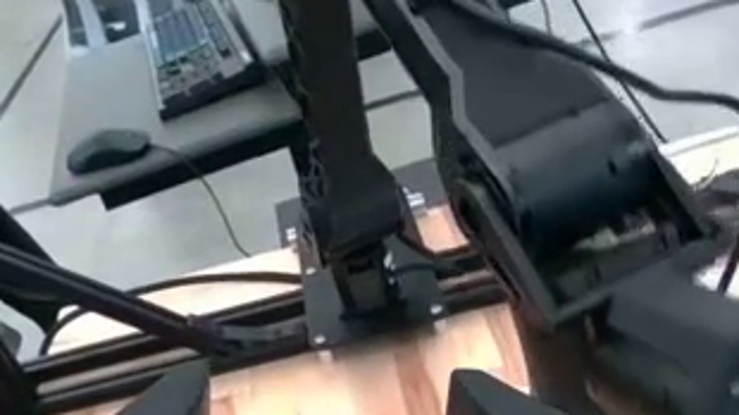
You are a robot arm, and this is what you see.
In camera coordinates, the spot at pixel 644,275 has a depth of 30.9 centimetres.
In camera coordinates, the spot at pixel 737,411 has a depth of 26.3 centimetres.
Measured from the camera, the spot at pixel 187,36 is 130.1 centimetres away.
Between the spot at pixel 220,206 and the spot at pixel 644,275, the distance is 232.9 centimetres.
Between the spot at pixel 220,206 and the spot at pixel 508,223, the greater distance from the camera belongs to the spot at pixel 220,206.
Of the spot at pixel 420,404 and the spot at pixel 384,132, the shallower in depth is the spot at pixel 420,404.
